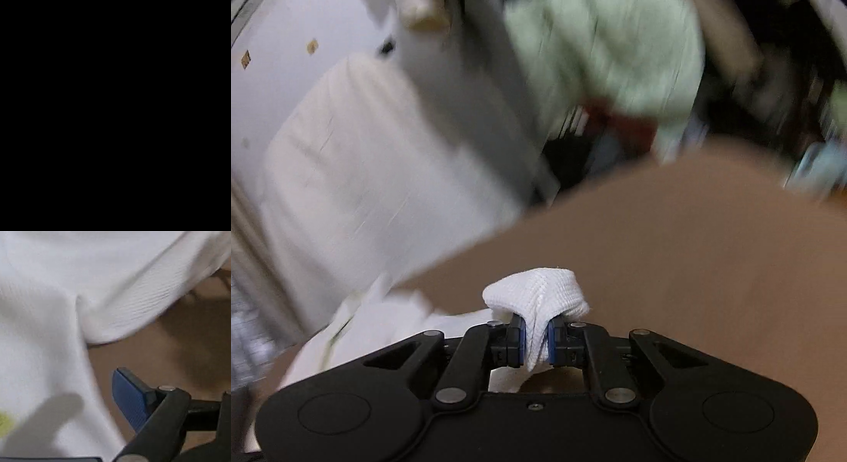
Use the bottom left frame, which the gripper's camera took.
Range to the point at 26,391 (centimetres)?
approximately 16.4 cm
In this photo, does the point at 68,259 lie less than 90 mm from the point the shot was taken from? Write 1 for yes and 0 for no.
0
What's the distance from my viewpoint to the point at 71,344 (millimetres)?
approximately 184 mm
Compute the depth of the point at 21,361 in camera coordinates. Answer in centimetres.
approximately 17.3 cm
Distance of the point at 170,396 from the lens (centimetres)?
approximately 10.4 cm
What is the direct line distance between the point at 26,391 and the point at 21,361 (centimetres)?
approximately 1.9 cm
